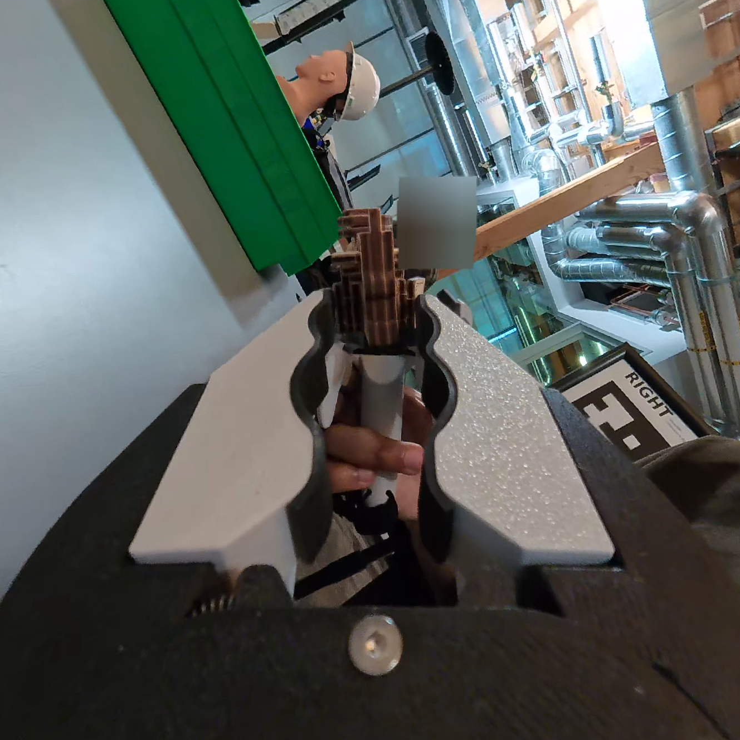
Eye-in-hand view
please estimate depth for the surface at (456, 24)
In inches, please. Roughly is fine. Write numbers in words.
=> One hundred seventy-seven inches.
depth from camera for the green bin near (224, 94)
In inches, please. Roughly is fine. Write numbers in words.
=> Fifteen inches.
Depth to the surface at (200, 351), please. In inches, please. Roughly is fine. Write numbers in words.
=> Ten inches.
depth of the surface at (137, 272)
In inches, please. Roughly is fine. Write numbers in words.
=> Eight inches.
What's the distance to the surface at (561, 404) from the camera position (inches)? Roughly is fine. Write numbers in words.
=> Four inches.
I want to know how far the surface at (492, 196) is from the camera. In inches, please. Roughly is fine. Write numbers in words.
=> One hundred eighty-three inches.
